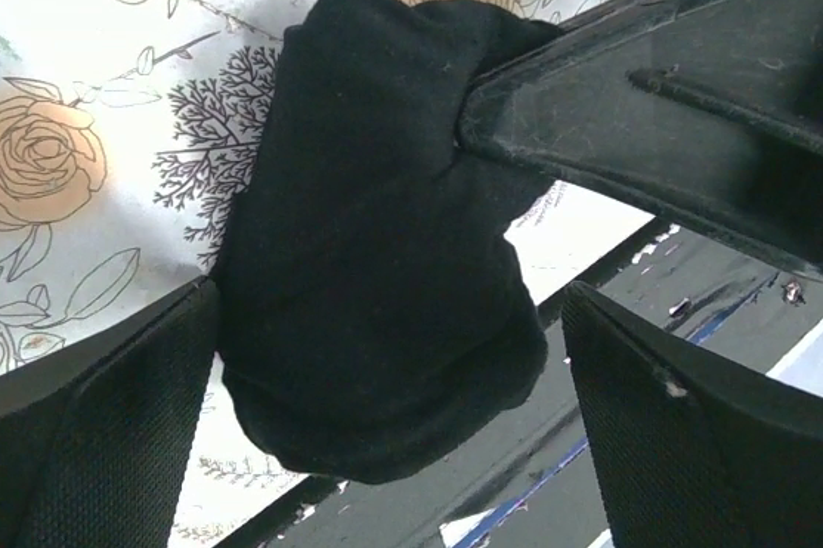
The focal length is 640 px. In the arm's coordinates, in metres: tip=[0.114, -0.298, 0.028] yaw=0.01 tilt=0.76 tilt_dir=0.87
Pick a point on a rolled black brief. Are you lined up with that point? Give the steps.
Rolled black brief: pixel (368, 248)
Spot straight below the gripper: (391, 291)
Offset right in the image ≈ -0.010 m
Offset up in the image ≈ 0.016 m
Image right, in the arm's axes = (cos(yaw), sin(yaw)) = (cos(0.01), sin(0.01)) = (1.000, 0.010)
Image up, in the arm's axes = (-sin(yaw), cos(yaw)) = (-0.010, 1.000)
Move = offset right × image right + offset up × image up = -0.010 × (1.000, 0.010) + 0.016 × (-0.010, 1.000) = (-0.010, 0.016) m
Goal = tip + move = (0.114, -0.298) + (-0.010, 0.016) = (0.104, -0.282) m
Length of the move = √((-0.010)² + 0.016²) = 0.019 m
Lined up (within 0.02 m)? 0.019 < 0.02, so yes
